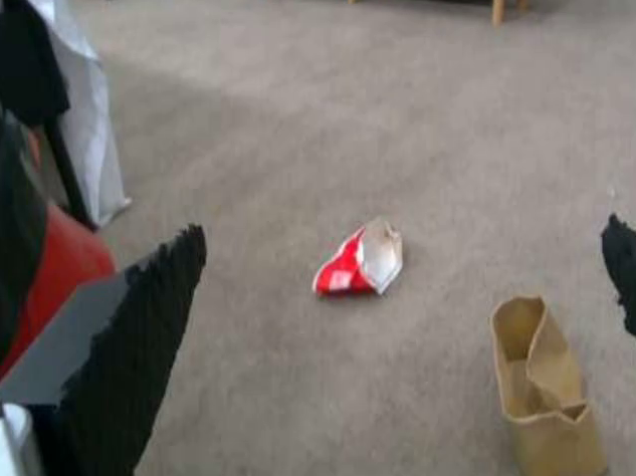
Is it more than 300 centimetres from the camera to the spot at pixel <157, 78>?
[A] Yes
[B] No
[B]
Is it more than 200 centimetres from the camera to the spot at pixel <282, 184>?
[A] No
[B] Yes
[A]
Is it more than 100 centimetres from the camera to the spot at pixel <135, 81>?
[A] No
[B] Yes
[B]
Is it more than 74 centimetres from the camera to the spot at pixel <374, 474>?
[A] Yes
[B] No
[B]
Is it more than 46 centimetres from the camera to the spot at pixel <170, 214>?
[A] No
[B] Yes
[B]
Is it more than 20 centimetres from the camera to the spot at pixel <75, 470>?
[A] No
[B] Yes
[A]
